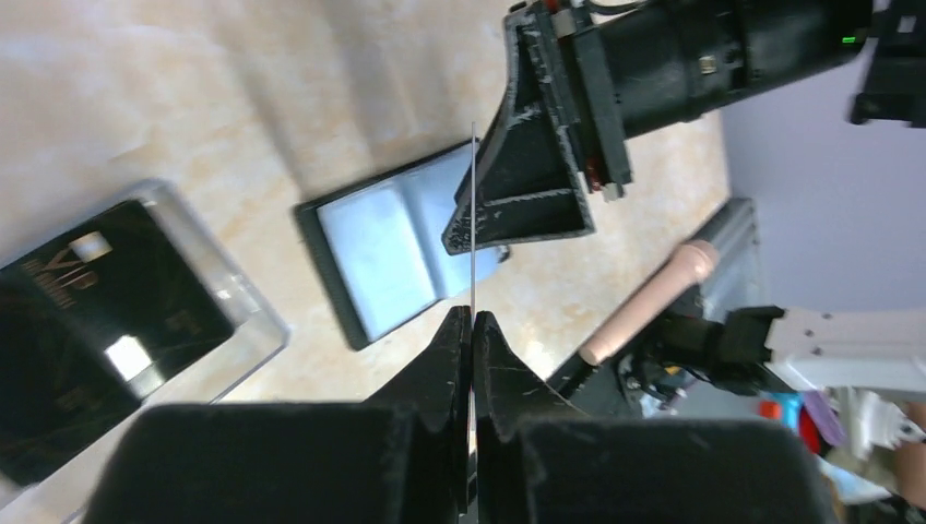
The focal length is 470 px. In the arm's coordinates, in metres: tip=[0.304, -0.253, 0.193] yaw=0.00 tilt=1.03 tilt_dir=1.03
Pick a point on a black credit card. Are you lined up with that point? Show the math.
Black credit card: pixel (114, 319)
Spot straight below the gripper: (280, 283)
Error right in the picture ~ -0.082 m
Error up in the picture ~ -0.013 m
Picture right, in the arm's axes = (cos(yaw), sin(yaw)) = (cos(0.00), sin(0.00)) = (1.000, 0.000)
Picture up, in the arm's axes = (-sin(yaw), cos(yaw)) = (0.000, 1.000)
Move = error right * picture right + error up * picture up = -0.082 * (1.000, 0.000) + (-0.013) * (0.000, 1.000) = (-0.082, -0.013) m
Target = tip + move = (0.304, -0.253) + (-0.082, -0.013) = (0.222, -0.266) m
Length of the move = sqrt((-0.082)**2 + (-0.013)**2) = 0.083 m
Lined up (within 0.02 m)? 0.083 >= 0.02, so no
